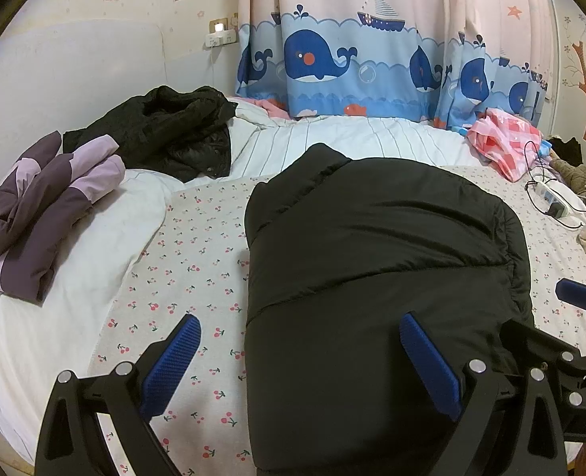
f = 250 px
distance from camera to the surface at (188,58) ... 0.901 m
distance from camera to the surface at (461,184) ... 0.198 m
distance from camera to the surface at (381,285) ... 0.141 m
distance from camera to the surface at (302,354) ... 0.130 m
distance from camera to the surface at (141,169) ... 0.521 m
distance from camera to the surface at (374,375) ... 0.105 m
